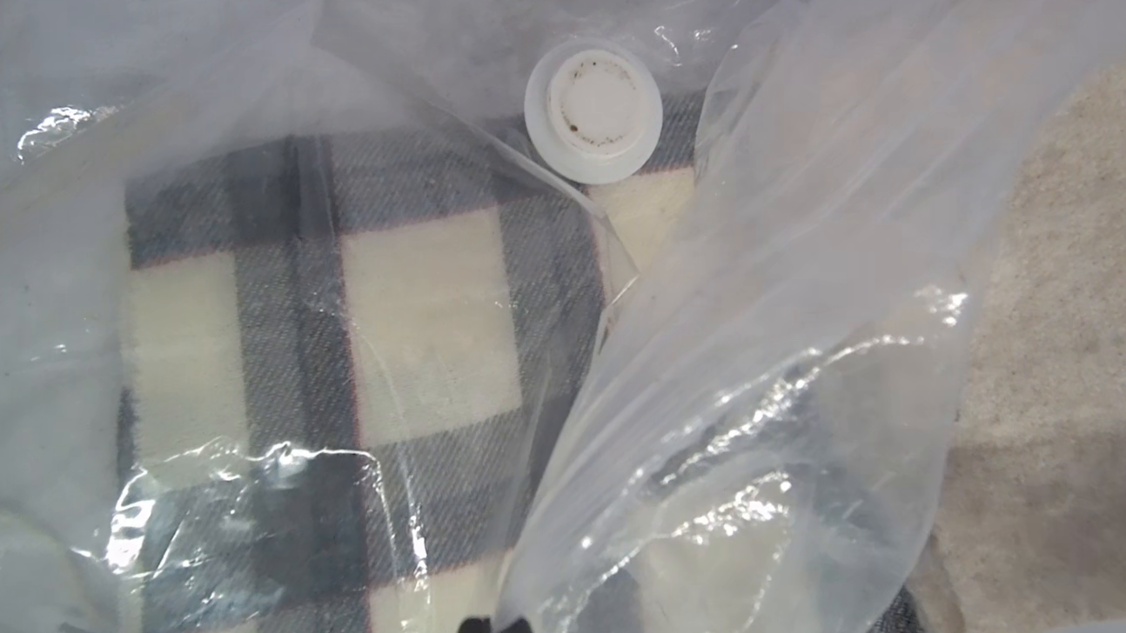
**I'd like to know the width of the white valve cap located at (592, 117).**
~60 mm

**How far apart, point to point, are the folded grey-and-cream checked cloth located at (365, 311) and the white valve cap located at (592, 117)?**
~124 mm

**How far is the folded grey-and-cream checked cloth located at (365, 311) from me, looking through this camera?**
~252 mm

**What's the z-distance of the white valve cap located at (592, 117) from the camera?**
~249 mm

